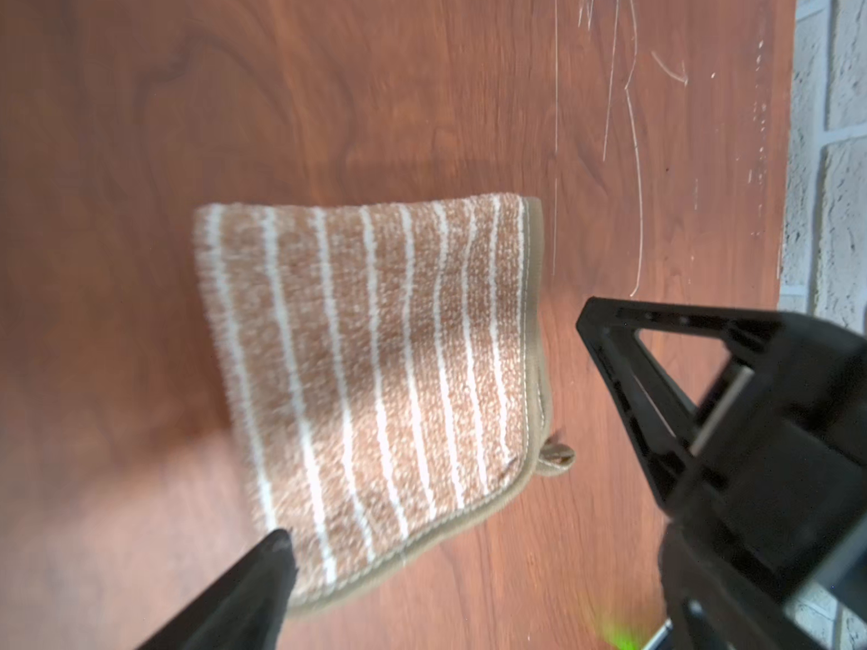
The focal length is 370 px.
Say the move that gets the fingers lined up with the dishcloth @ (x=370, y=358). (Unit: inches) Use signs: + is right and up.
-1.7, 0.5
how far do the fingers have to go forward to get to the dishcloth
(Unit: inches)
2.4
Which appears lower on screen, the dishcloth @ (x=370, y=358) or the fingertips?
the fingertips
